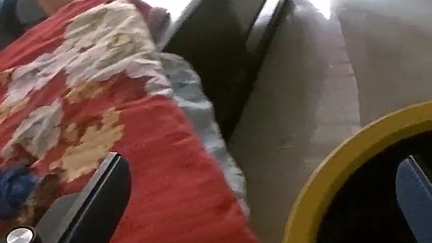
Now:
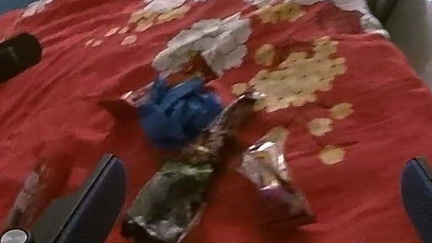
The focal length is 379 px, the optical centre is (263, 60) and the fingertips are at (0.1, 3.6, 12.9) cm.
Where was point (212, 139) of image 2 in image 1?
[29, 211]
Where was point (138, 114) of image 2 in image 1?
out of view
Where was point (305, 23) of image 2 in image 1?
[100, 98]
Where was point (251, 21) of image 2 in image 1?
[62, 105]
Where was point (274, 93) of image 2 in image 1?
[73, 165]
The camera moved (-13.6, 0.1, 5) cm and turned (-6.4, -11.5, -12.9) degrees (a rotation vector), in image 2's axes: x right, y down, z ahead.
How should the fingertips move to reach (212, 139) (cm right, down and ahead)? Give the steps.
Match in image 1: (29, 211)
Lens distortion: too large to triangulate
Depth ≈ 27.0 cm
Right of the camera ≈ -3.7 cm
Down from the camera ≈ 5.8 cm
Offset = (right, down, depth) - fingertips = (-3.7, 5.8, 27.0) - (0.1, 3.6, 12.9) = (-3.8, 2.2, 14.1) cm
Between the fingers? no
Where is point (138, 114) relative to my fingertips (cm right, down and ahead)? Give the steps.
Match in image 1: out of view, so can't triangulate
Depth ≈ 30.7 cm
Right of the camera ≈ -10.6 cm
Down from the camera ≈ 4.6 cm
Offset = (right, down, depth) - fingertips = (-10.6, 4.6, 30.7) - (0.1, 3.6, 12.9) = (-10.7, 1.0, 17.8) cm
Between the fingers? no
